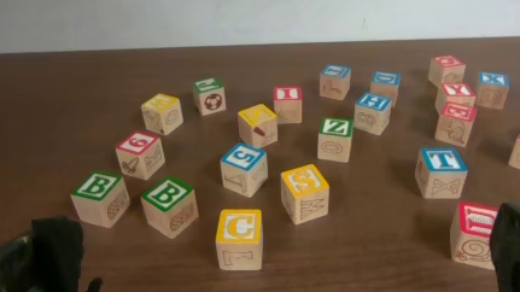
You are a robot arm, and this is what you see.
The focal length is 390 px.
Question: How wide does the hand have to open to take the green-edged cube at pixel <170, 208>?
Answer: In reality, the green-edged cube at pixel <170, 208> is 1.8 in wide.

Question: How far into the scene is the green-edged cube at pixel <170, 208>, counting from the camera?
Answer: The depth of the green-edged cube at pixel <170, 208> is 11.4 in.

